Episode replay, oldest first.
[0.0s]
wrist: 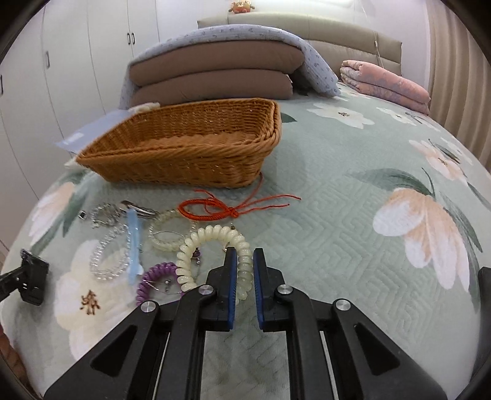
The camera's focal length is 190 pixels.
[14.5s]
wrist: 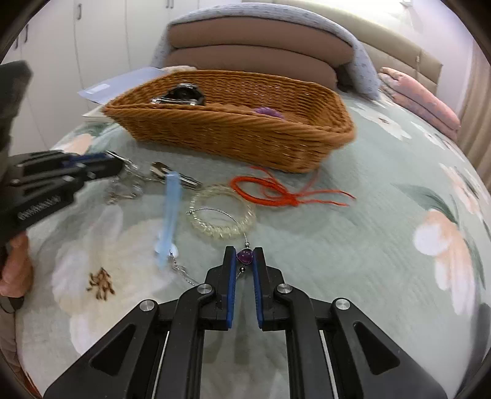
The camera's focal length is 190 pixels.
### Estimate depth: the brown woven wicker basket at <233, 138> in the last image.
6.3 inches

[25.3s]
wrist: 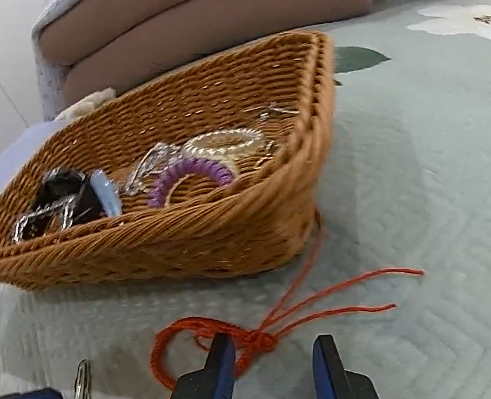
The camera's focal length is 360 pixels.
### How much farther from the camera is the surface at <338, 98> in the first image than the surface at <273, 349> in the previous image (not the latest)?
20.7 inches

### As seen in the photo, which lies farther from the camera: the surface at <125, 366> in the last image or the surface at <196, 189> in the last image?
the surface at <196, 189> in the last image

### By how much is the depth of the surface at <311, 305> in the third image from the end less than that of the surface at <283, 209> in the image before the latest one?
3.5 inches

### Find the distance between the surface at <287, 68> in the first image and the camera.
19.8 inches

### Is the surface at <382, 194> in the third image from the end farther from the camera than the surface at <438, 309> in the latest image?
yes

